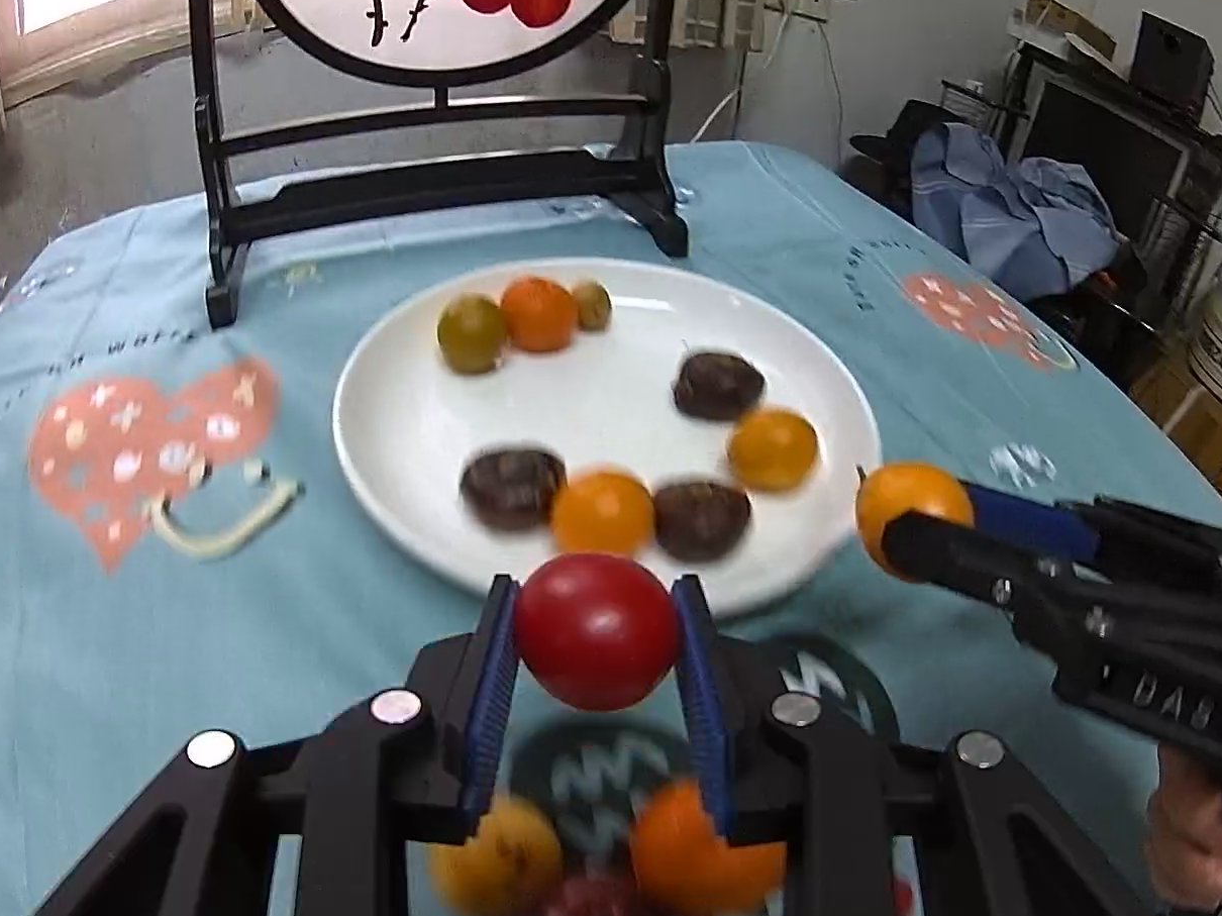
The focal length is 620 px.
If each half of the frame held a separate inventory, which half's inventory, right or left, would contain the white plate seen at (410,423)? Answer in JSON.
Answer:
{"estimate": "left"}
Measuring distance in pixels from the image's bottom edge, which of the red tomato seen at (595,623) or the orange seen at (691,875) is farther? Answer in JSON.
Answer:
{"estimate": "the red tomato"}
